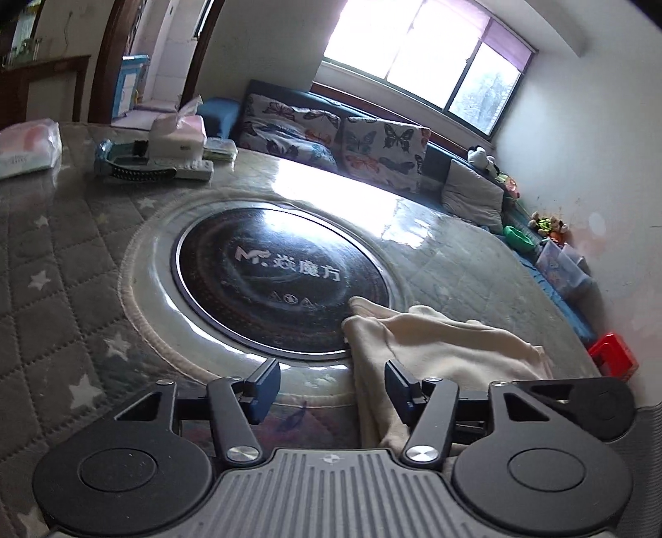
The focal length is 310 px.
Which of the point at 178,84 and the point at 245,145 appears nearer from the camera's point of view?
the point at 245,145

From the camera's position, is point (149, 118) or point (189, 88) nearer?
point (189, 88)

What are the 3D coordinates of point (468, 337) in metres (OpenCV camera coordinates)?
(0.139, 0.047, 0.292)

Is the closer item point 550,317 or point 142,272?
point 142,272

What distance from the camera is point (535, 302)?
54.0 centimetres

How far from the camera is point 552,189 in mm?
2128

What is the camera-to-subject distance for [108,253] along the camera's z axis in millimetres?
229

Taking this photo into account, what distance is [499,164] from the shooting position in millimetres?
2771

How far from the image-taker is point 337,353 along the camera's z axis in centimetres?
25.6

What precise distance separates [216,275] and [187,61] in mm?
4388

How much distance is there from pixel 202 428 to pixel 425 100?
3284 mm

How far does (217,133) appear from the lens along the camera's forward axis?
1.172m

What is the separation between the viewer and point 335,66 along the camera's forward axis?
218.3 centimetres

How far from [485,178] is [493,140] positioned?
1.161m

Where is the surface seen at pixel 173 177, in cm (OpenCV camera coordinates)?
(-22.1, -15.8, 36.7)

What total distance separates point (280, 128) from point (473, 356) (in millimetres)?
1787

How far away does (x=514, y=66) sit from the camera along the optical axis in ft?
7.412

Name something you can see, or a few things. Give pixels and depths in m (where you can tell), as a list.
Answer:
- cream garment (446, 344): 0.279 m
- round table (62, 265)
- dark glass cooktop (281, 282)
